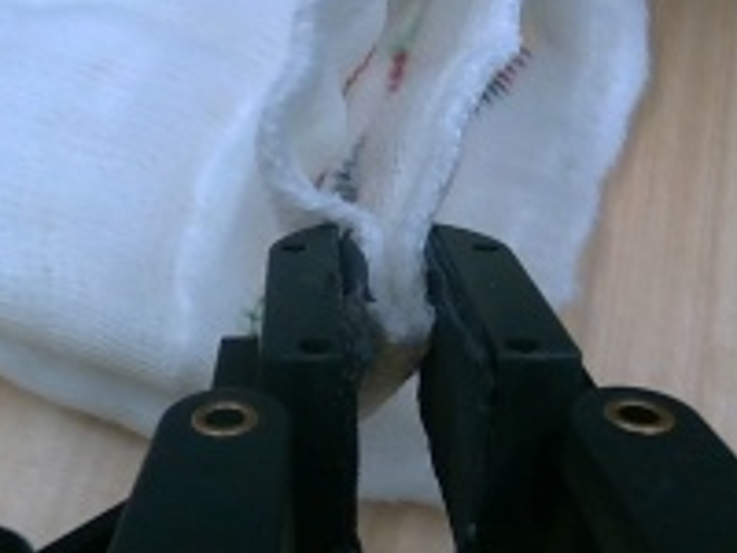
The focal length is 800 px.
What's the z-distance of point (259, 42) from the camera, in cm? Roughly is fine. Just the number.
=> 14
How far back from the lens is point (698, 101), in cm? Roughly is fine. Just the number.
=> 17
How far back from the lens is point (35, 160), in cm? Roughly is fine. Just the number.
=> 13
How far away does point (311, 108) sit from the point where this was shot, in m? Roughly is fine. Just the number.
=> 0.12
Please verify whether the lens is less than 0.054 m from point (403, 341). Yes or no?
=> no
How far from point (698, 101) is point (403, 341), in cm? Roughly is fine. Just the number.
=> 11
